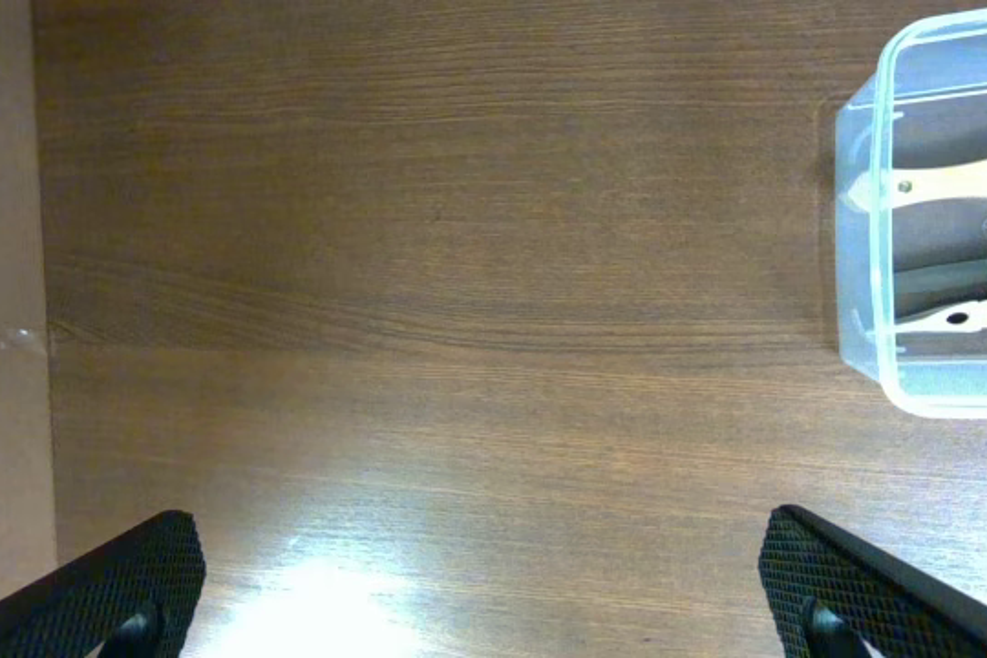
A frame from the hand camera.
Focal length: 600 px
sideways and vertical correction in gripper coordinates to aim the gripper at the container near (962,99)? right: 11.1 inches / up: 1.7 inches
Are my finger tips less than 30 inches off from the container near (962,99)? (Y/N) Y
